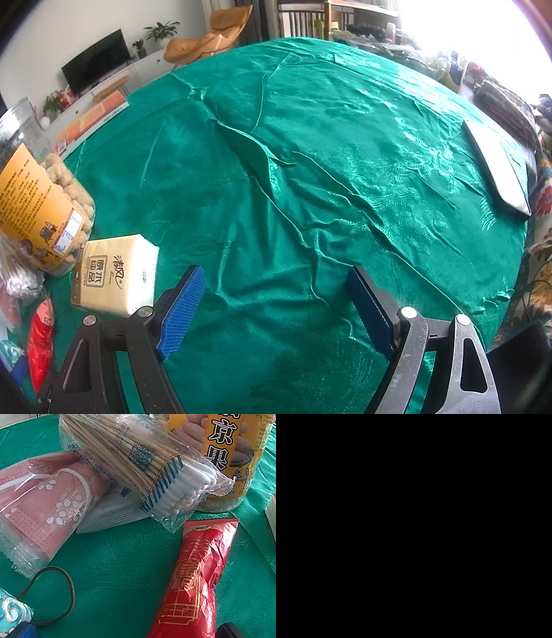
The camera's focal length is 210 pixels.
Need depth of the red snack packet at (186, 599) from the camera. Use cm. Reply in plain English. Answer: The red snack packet at (186, 599) lies at roughly 9.5 centimetres from the camera.
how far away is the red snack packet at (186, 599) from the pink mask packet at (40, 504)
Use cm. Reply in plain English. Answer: The distance from the pink mask packet at (40, 504) to the red snack packet at (186, 599) is 10.0 centimetres.
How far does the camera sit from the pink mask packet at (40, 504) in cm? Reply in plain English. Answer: The pink mask packet at (40, 504) is at a depth of 12.1 centimetres.
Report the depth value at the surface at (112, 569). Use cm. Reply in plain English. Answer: As far as I can tell, the surface at (112, 569) is 13.7 centimetres from the camera.
